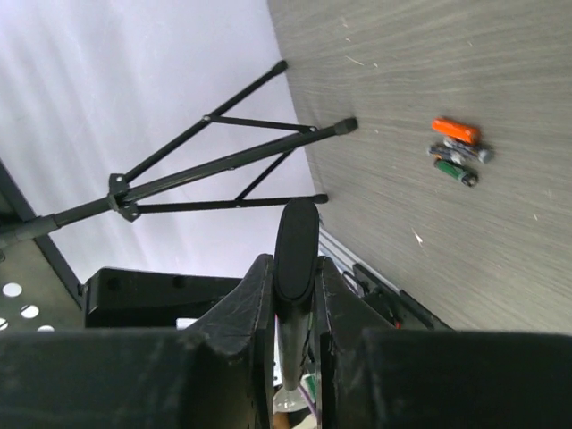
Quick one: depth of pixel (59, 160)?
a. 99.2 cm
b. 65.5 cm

b.

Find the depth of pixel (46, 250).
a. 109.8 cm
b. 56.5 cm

b.

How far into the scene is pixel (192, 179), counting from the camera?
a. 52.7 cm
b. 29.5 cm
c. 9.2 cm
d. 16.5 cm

a.

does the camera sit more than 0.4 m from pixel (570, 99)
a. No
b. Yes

a.

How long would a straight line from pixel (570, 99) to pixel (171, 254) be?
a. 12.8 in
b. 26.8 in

b.

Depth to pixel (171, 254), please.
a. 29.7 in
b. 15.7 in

a.

